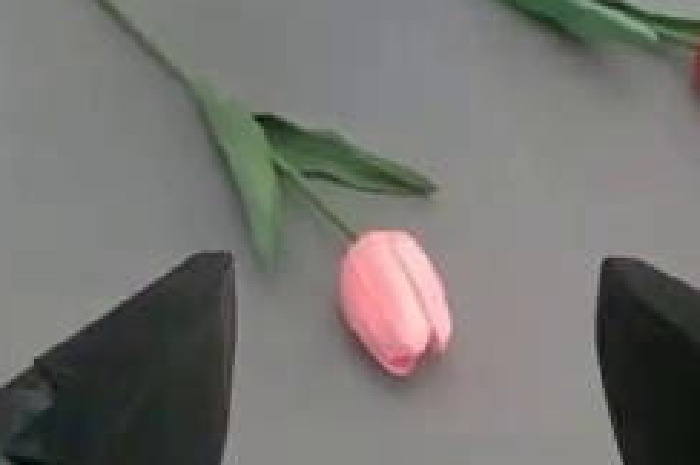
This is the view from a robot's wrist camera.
how wide would u say the small pink bud at x=394, y=297 is
[A] 0.3 inches
[B] 1.3 inches
[C] 0.7 inches
[D] 0.4 inches
[B]
In this image, which is closer: the leaf at x=311, y=150 or the small pink bud at x=394, y=297?
[A] the leaf
[B] the small pink bud
[B]
